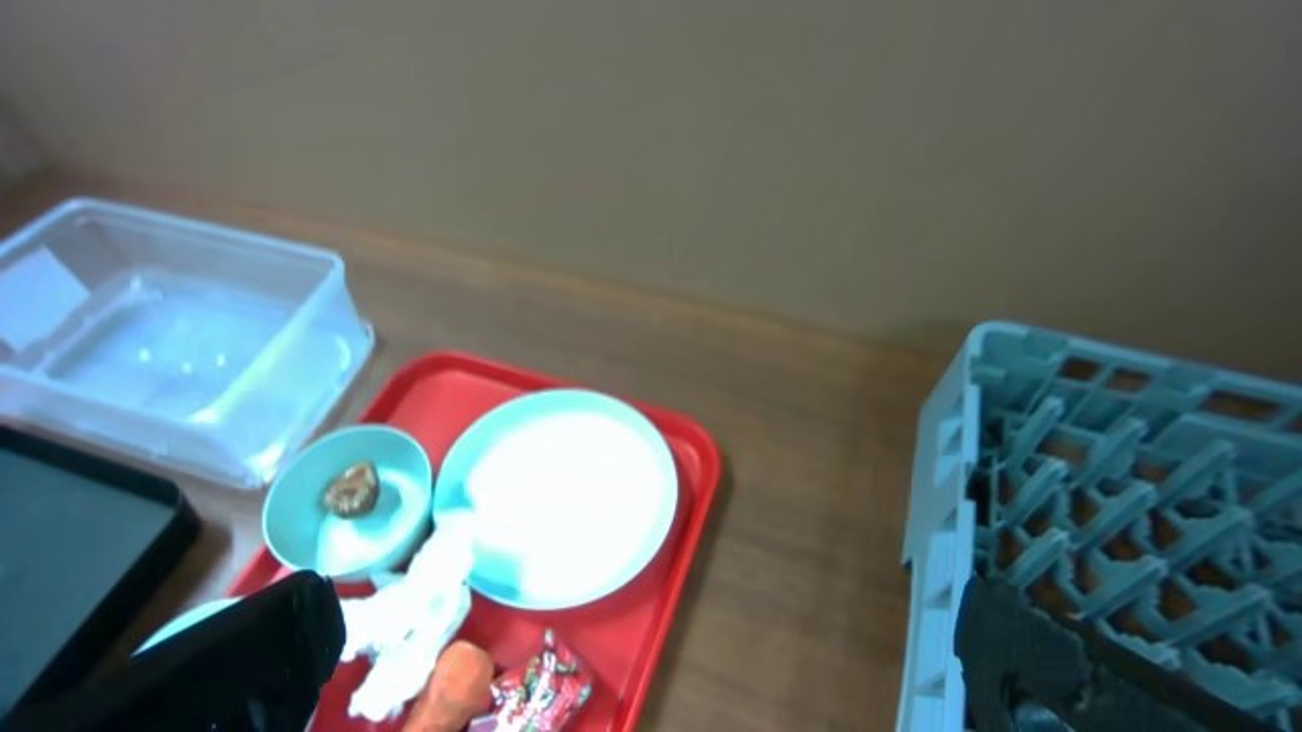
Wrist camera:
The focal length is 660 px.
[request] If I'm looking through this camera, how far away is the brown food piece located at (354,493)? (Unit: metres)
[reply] 0.494 m
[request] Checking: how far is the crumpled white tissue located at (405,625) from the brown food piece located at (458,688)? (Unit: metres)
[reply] 0.053 m
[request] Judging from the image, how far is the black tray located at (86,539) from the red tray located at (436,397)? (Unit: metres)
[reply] 0.279 m
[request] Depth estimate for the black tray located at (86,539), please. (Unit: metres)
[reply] 0.503 m
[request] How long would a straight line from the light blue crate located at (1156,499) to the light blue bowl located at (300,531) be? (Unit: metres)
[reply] 0.630 m
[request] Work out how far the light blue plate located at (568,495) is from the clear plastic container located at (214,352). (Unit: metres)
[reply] 0.384 m
